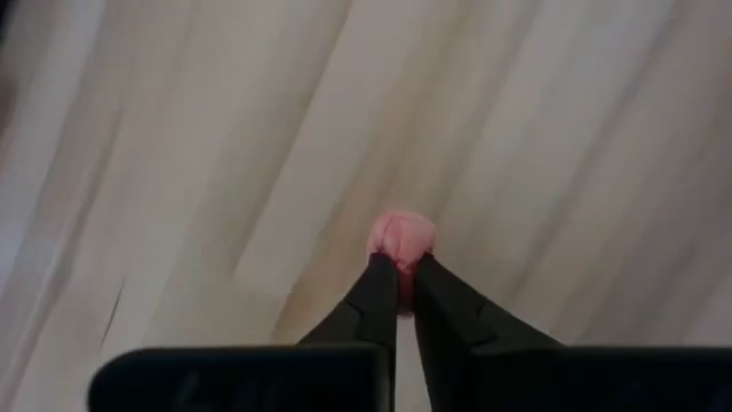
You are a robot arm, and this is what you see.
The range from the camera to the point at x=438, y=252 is 0.124 meters.
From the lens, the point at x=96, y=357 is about 0.148 meters away.
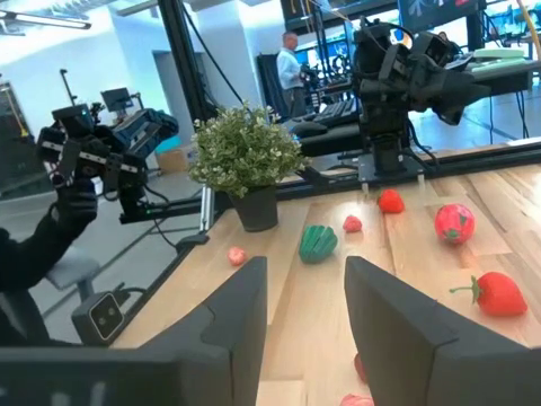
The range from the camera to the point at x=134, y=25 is 5.096 meters.
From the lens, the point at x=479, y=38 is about 1.082 meters away.
